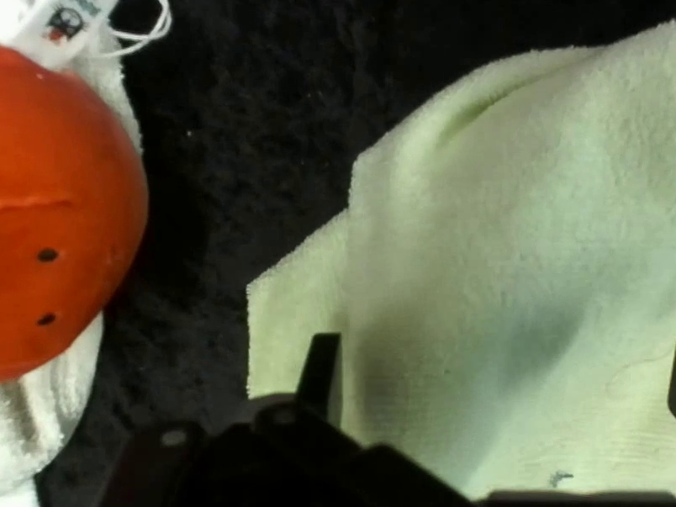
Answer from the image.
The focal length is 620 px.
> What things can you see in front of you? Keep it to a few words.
Pale cloth, orange-red rounded object, white fabric, tag, dark surface
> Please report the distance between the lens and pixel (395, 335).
166 millimeters
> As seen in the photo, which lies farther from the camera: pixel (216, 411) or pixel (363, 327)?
pixel (216, 411)
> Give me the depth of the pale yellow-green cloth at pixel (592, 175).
162 millimeters
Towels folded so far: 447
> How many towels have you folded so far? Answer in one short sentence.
I have folded 447 towels so far.
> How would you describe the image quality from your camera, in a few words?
Slightly soft, with bright highlights and dark shadows
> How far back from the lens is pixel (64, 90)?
157 millimeters
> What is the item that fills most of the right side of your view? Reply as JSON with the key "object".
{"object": "pale yellow-green cloth"}
